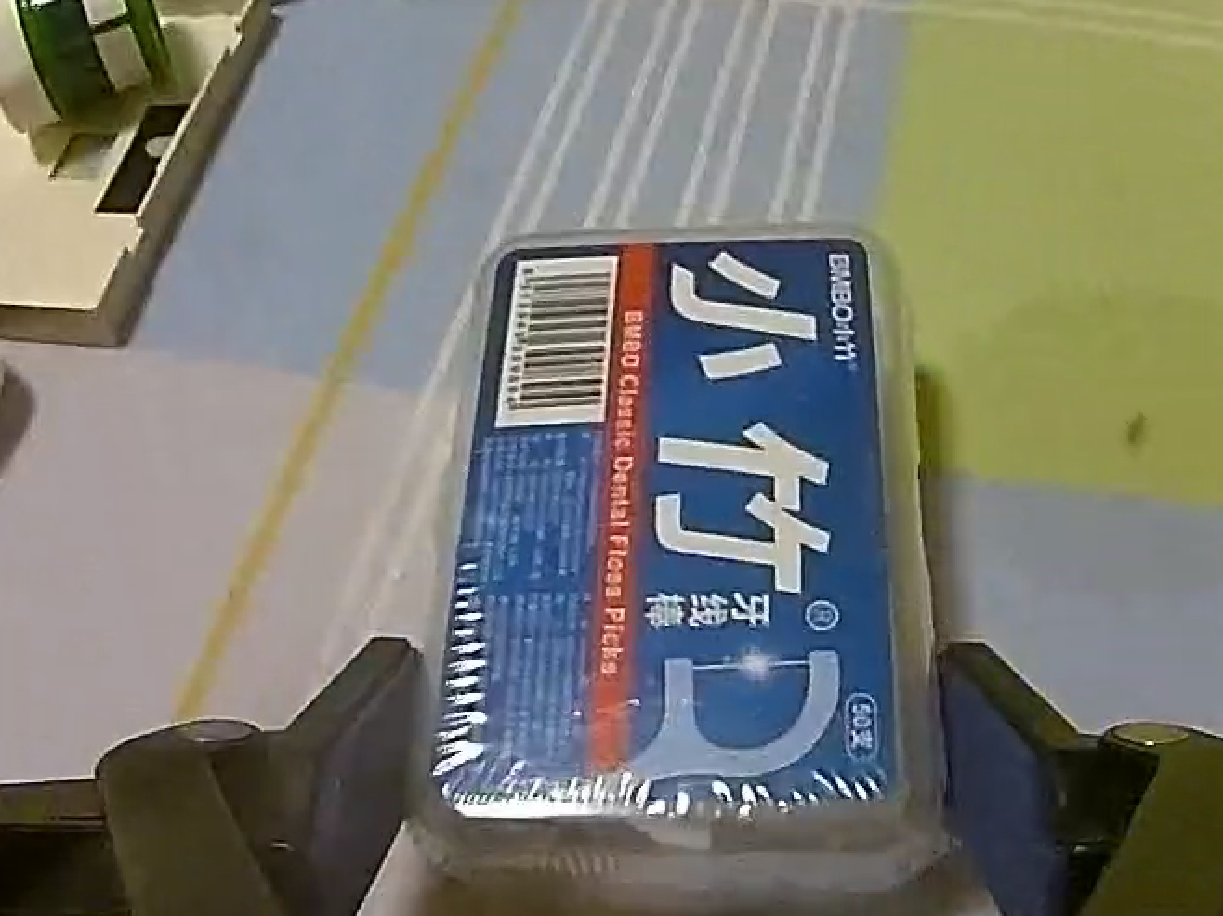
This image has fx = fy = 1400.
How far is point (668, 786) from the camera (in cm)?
12.0
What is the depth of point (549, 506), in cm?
13.9
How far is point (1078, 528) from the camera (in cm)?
18.5
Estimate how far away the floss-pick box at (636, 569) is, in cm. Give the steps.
True size ≈ 4.8 cm
Edges: (441, 576), (924, 561)
Apparent size = sqrt((924 - 441)^2 + (576 - 561)^2) = 483 px
Depth = focal length * true size / apparent size = 1400 * 4.8 / 483 = 13.9 cm
